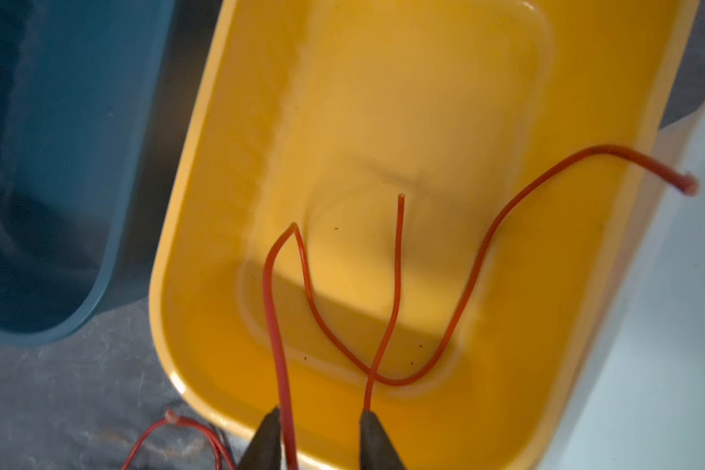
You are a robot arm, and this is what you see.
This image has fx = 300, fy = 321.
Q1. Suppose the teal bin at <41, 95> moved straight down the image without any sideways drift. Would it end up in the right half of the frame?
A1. no

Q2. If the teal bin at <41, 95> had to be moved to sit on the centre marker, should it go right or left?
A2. right

